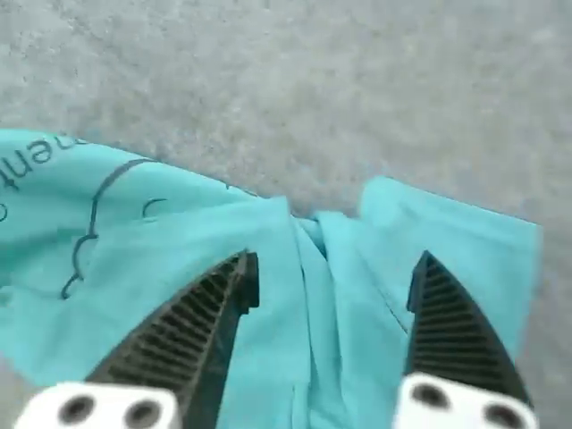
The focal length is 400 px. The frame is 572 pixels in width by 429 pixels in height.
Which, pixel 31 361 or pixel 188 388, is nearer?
pixel 188 388

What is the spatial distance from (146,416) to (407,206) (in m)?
0.19

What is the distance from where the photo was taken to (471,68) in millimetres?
241

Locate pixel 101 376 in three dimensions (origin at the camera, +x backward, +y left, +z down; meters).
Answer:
(-0.081, 0.036, 0.033)

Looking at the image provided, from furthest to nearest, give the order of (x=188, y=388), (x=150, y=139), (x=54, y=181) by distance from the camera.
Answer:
(x=150, y=139), (x=54, y=181), (x=188, y=388)

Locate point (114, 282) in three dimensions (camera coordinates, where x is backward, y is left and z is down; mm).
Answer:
(-231, 94, 41)

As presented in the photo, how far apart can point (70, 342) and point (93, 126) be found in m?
0.13

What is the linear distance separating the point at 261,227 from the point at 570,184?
0.586 feet

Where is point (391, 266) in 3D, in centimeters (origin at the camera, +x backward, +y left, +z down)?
(-22.6, -6.2, 3.2)

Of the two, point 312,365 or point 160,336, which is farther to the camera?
point 312,365

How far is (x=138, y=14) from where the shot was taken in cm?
25.1

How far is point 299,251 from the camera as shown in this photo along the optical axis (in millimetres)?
224

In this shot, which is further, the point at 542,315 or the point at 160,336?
the point at 542,315

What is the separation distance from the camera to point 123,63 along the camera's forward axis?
0.25 m

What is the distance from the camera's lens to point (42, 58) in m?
0.25

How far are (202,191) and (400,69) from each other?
0.452 feet

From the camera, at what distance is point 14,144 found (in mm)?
211

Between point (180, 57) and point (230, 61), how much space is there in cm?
3.1

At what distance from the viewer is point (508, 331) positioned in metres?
0.22

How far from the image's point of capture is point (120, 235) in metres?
0.23

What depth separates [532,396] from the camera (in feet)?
0.73

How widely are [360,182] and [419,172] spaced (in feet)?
0.11

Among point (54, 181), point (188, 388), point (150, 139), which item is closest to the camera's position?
point (188, 388)
